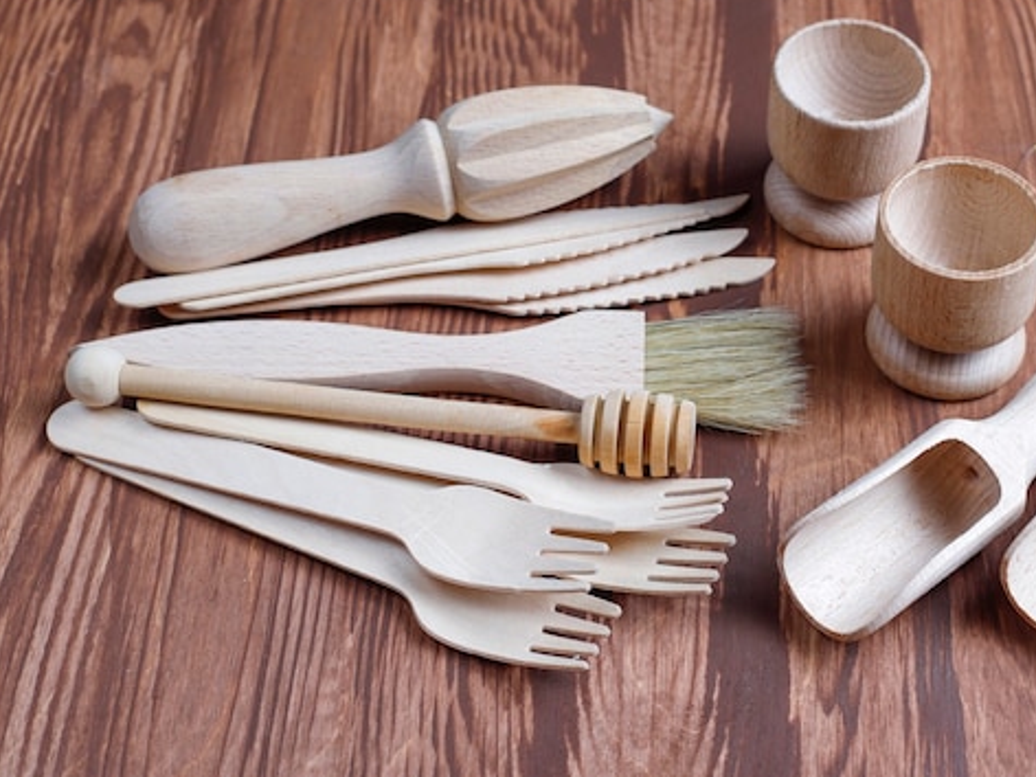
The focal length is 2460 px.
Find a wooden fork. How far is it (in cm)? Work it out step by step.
Position in the image: (356, 499)
Endpoints: (49, 420), (593, 569)
Span in the image = sqrt((593 - 49)^2 + (569 - 420)^2) = 564 px
Actual span: about 15.2 cm
Distance = focal length * actual span / span in the image = 2460 * 15.2 / 564 = 66.3 cm
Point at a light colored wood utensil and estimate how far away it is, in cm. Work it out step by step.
Position in the image: (521, 361)
Endpoints: (99, 341), (804, 367)
Span in the image = sqrt((804 - 99)^2 + (367 - 341)^2) = 705 px
Actual span: about 20.0 cm
Distance = focal length * actual span / span in the image = 2460 * 20.0 / 705 = 69.8 cm
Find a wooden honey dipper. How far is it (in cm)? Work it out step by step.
Position in the image: (591, 429)
Endpoints: (64, 376), (692, 442)
Span in the image = sqrt((692 - 64)^2 + (442 - 376)^2) = 631 px
Actual span: about 17.3 cm
Distance = focal length * actual span / span in the image = 2460 * 17.3 / 631 = 67.4 cm
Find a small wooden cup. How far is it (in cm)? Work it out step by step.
Position in the image: (955, 277)
Endpoints: (933, 398), (975, 159)
Span in the image = sqrt((975 - 933)^2 + (398 - 159)^2) = 243 px
Actual span: about 6.8 cm
Distance = focal length * actual span / span in the image = 2460 * 6.8 / 243 = 68.8 cm
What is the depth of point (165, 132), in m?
0.776
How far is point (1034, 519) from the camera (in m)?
0.660
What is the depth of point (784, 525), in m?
0.675
